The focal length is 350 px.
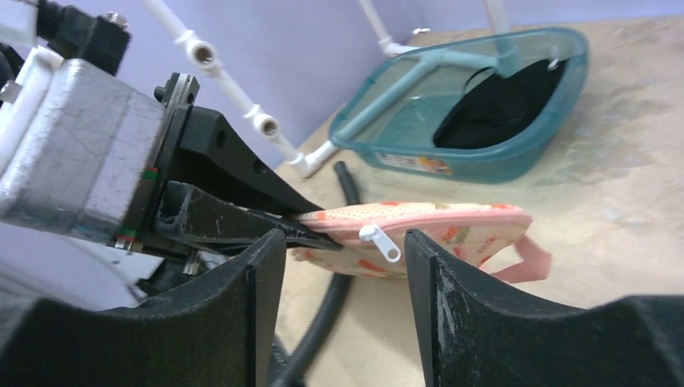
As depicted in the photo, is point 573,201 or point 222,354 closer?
point 222,354

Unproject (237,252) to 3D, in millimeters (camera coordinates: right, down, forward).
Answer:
(-58, 28, 182)

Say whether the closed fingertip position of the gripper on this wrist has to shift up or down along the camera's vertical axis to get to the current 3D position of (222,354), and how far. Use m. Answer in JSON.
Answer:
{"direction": "down", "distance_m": 0.018}

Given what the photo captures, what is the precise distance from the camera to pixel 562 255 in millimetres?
356

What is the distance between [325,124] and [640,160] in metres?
0.61

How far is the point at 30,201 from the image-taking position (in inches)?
3.91

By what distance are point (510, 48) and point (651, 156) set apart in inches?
10.00

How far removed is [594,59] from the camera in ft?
1.67

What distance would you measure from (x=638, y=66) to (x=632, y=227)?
0.856 ft

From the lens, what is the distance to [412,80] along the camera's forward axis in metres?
0.71

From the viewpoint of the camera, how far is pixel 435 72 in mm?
714

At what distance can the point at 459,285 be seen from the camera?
85 mm

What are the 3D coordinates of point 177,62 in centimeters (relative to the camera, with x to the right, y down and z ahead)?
(-33.3, -26.6, 67.4)

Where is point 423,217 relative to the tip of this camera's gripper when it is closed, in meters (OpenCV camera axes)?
(0.041, -0.006, 0.035)

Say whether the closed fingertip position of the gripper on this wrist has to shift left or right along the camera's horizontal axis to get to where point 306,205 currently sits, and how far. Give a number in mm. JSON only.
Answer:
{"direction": "left", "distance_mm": 23}

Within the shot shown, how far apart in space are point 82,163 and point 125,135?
1.7cm

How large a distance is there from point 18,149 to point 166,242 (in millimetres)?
63

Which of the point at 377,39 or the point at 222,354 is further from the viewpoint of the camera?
the point at 377,39

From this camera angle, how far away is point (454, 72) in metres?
0.68

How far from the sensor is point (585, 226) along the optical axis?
36.2cm

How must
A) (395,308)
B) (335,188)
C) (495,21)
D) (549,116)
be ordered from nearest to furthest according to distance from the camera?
(549,116), (395,308), (495,21), (335,188)

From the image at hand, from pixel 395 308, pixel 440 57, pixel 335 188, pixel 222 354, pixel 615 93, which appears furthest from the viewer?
pixel 440 57

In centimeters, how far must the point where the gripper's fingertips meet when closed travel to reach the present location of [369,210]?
4.8

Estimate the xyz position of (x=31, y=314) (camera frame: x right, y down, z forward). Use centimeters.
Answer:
(-3.1, 1.1, 3.4)

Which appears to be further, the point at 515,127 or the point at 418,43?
the point at 418,43

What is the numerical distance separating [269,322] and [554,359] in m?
0.09

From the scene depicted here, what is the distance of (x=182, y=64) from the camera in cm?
68.1
